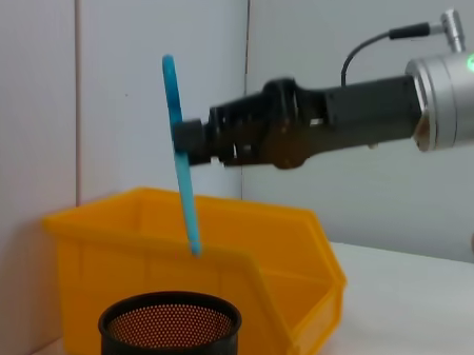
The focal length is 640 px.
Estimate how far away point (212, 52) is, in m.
0.800
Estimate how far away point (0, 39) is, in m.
0.466
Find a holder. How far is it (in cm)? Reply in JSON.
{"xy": [171, 353], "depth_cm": 34.0}
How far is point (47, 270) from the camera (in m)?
0.547
